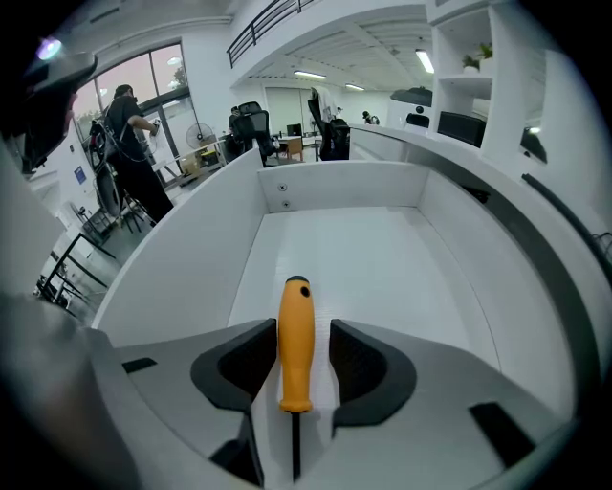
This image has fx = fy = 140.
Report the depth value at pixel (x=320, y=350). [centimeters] 9.6 cm.
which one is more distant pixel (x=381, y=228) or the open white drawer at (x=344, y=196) The open white drawer at (x=344, y=196).
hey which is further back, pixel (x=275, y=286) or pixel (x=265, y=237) Pixel (x=265, y=237).
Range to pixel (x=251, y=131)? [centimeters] 164.7 cm.
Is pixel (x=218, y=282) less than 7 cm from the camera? No.
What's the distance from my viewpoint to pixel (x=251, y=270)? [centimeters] 15.5 cm.
